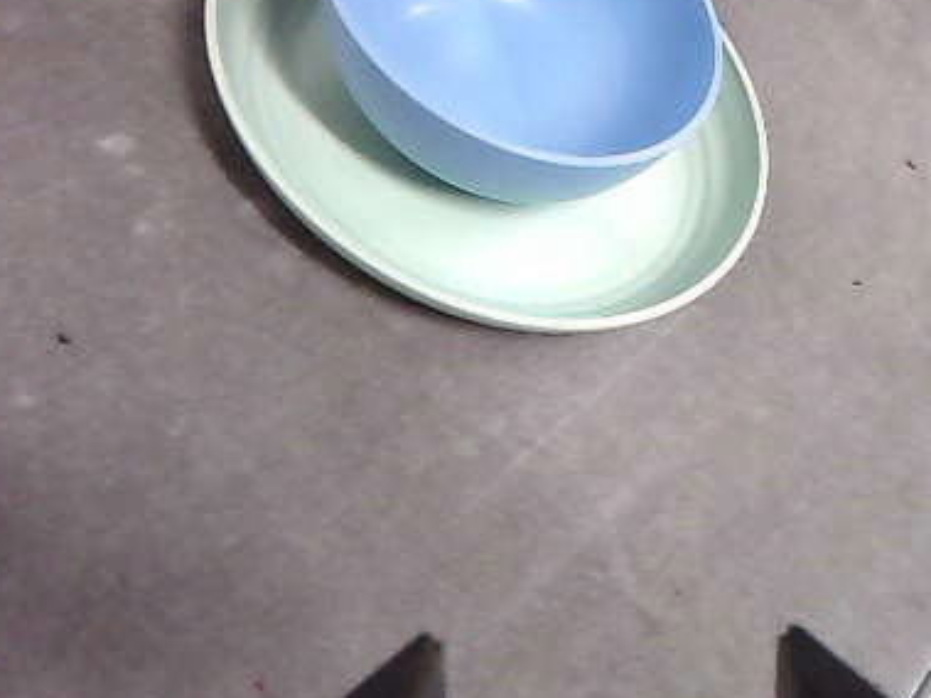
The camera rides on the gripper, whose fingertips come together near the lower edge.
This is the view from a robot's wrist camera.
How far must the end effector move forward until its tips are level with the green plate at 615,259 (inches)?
11.3 in
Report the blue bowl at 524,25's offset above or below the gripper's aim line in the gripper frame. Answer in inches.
2.1 in up
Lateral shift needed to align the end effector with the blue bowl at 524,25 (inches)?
1.4 in to the left
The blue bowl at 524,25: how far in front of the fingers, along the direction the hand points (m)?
0.344 m
